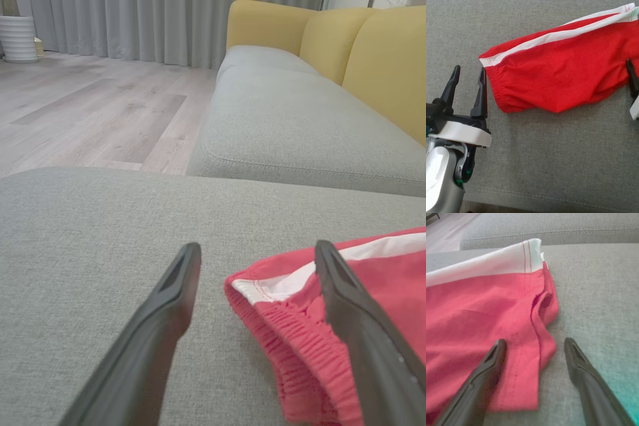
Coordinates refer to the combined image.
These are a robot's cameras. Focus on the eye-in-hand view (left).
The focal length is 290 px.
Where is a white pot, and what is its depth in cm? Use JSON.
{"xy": [16, 35], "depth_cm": 239.5}
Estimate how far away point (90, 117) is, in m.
1.556
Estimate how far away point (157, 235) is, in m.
0.258
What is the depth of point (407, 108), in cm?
86.3
